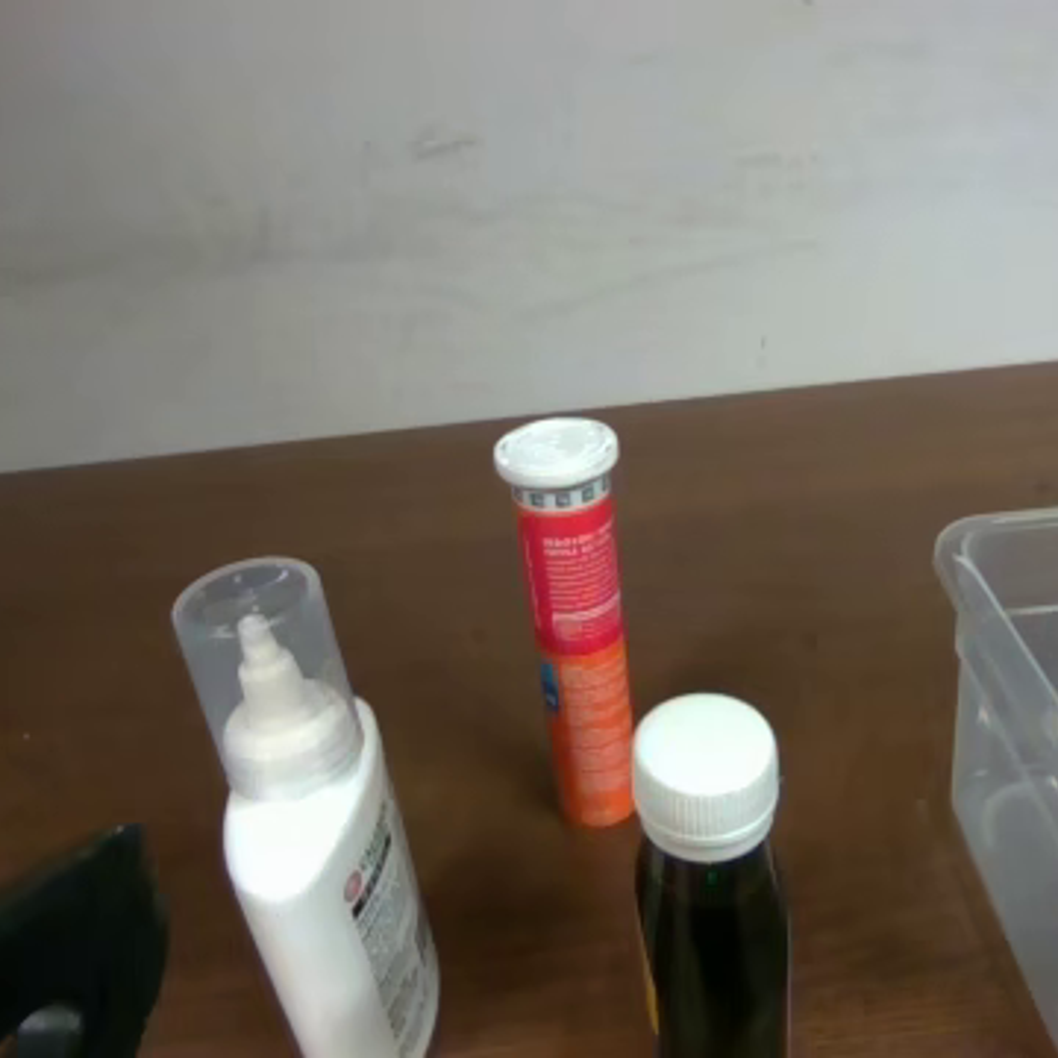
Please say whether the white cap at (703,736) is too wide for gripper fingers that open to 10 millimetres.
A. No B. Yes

B

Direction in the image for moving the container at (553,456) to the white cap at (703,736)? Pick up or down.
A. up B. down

B

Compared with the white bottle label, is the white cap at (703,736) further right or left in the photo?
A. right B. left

A

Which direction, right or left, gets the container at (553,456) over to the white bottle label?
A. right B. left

B

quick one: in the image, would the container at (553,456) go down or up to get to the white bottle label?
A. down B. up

A

